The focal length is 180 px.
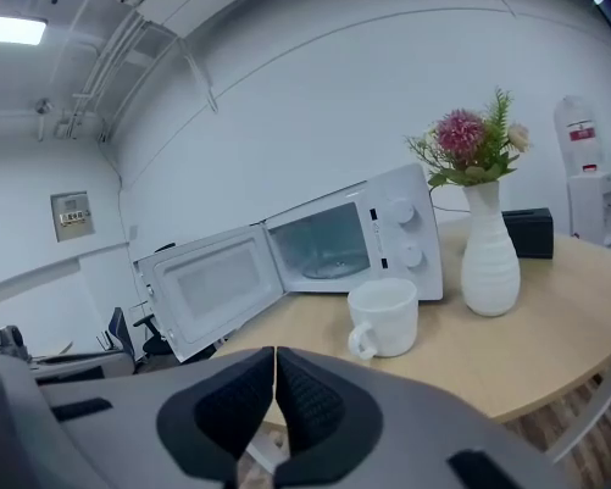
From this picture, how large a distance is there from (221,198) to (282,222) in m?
1.015

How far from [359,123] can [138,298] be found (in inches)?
108.99

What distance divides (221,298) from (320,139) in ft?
3.436

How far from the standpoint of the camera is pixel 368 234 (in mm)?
387

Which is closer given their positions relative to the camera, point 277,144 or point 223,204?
point 277,144

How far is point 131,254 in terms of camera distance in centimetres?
169.0

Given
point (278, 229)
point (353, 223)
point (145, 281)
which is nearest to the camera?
point (145, 281)

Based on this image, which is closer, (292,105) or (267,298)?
(267,298)

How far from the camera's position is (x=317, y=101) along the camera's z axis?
39.99 inches

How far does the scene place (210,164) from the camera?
4.178 ft

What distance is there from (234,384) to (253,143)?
1380 mm

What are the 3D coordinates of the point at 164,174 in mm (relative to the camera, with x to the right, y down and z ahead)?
(-1341, -711, 1426)

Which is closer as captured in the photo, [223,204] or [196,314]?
[196,314]

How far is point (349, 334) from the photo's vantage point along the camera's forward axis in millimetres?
316

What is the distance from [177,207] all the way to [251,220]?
818 millimetres

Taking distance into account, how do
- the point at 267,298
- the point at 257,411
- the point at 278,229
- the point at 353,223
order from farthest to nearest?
1. the point at 353,223
2. the point at 278,229
3. the point at 267,298
4. the point at 257,411

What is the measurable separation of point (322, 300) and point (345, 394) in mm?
444

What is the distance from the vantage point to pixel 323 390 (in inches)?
2.30

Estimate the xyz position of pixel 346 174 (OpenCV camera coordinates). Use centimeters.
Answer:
(24.7, -40.5, 105.7)

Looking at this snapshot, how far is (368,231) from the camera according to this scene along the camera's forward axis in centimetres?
38.5

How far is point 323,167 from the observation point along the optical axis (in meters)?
1.082

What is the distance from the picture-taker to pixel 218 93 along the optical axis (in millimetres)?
1161

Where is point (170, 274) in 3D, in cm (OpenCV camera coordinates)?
(-28.7, 6.2, 32.4)
